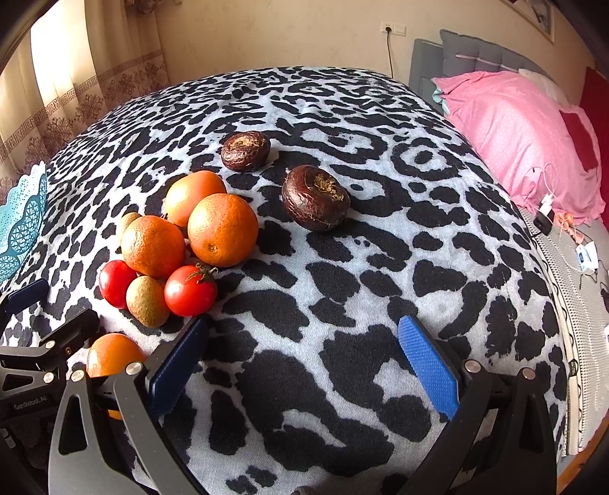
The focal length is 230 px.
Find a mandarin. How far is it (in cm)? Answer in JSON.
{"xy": [223, 224], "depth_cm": 10.8}
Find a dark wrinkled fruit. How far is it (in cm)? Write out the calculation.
Location: (314, 198)
Edge pixels: (289, 172), (338, 224)
Size in pixels = sqrt((338 - 289)^2 + (224 - 172)^2) = 71 px
True size: about 4.2 cm
Distance = focal length * true size / size in pixels = 230 * 4.2 / 71 = 13.6 cm
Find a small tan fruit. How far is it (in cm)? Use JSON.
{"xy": [147, 305], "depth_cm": 9.7}
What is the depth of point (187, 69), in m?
1.112
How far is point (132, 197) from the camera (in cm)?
17.2
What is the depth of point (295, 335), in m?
0.107
